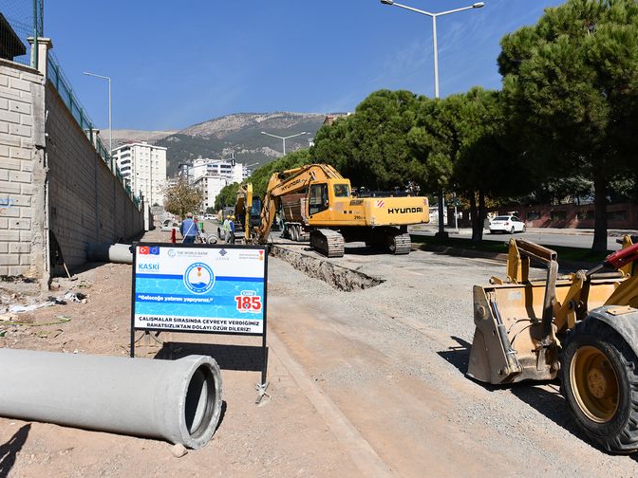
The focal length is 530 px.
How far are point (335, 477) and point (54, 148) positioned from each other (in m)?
11.8

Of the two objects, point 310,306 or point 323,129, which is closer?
point 310,306

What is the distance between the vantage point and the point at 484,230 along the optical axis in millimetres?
48113

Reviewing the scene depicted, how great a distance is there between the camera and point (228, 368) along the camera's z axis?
19.6 ft

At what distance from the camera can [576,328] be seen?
14.2ft

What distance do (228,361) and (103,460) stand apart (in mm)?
2532

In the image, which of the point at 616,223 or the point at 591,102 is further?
the point at 616,223

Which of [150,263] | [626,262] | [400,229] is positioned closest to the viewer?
[626,262]

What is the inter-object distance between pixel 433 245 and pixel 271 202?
7506mm

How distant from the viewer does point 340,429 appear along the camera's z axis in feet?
14.1

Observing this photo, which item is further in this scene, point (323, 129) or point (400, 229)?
point (323, 129)

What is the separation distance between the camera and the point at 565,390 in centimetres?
440

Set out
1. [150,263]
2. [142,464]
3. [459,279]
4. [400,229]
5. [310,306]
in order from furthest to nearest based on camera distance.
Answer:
[400,229] > [459,279] > [310,306] > [150,263] > [142,464]

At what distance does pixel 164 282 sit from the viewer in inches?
212

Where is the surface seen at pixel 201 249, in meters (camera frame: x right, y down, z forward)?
(-1.18, 0.11, 5.33)

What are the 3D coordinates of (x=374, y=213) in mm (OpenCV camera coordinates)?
(2031, -923, 19522)

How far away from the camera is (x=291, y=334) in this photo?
7.76 meters

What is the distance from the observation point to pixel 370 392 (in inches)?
210

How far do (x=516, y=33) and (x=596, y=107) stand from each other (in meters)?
5.69

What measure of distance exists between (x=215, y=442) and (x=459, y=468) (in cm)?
183

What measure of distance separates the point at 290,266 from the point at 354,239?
4.29 metres

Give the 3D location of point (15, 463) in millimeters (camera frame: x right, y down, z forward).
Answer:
(-2126, 1573, 3672)

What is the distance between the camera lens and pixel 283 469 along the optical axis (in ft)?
12.0
